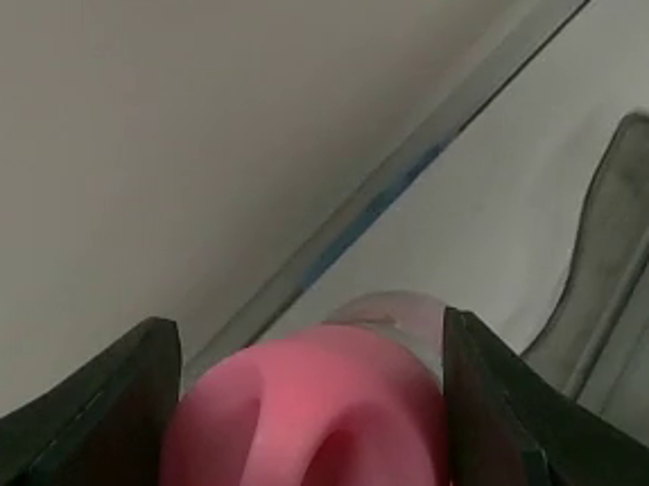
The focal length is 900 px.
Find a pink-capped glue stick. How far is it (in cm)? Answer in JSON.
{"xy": [306, 460], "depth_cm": 11.2}
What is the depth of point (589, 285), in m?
0.344
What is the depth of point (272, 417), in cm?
11.4
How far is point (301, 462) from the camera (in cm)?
11.2
